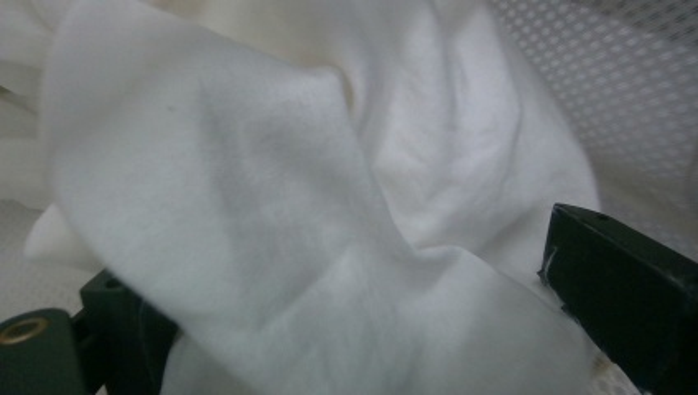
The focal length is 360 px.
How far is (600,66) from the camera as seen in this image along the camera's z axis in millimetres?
208

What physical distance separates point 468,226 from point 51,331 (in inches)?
4.75

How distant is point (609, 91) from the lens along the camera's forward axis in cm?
20.1

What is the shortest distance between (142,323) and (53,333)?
0.012 m

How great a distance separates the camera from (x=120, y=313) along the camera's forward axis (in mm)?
58

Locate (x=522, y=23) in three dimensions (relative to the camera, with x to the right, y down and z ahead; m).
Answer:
(0.114, -0.115, 0.234)

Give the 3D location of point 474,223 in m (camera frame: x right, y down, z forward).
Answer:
(0.048, 0.010, 0.136)

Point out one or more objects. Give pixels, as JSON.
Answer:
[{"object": "soft white cloth", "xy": [272, 214]}]

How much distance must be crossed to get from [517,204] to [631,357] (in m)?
0.083

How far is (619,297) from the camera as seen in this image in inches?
2.98

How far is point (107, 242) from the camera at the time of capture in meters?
0.054

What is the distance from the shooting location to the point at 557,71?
21.3cm

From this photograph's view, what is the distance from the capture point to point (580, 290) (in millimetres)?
87

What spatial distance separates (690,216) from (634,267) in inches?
5.43

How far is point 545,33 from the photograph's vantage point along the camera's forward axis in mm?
226
